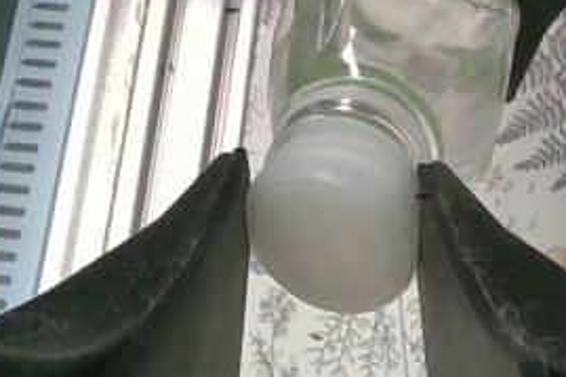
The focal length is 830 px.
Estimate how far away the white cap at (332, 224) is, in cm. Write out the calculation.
Actual size ≈ 3.5 cm
Edge pixels: (332, 114), (332, 312)
Size in the image = 312 - 114 = 198 px
Depth = focal length · actual size / size in the image = 830 · 3.5 / 198 = 14.7 cm
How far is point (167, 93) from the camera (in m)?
0.43
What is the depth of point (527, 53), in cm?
22.5
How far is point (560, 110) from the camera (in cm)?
43.3
